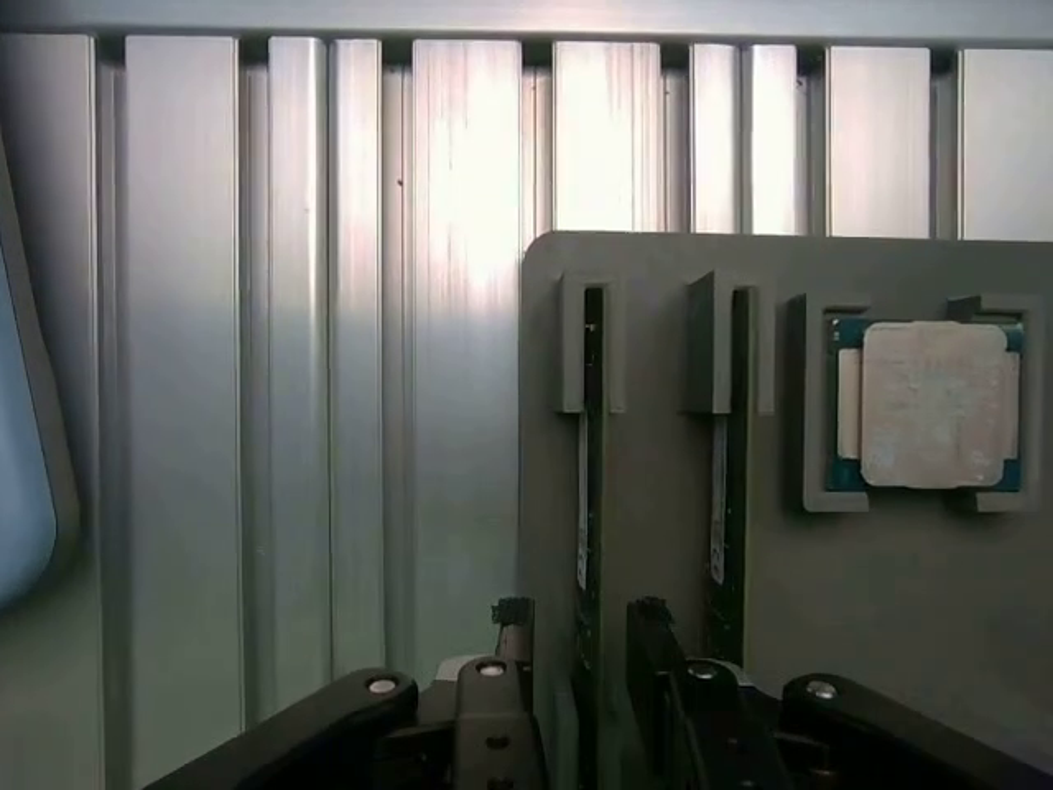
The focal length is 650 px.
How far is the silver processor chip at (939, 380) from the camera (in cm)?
16.8
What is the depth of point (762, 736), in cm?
8.5
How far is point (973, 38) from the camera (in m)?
0.189
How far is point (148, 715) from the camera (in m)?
0.181
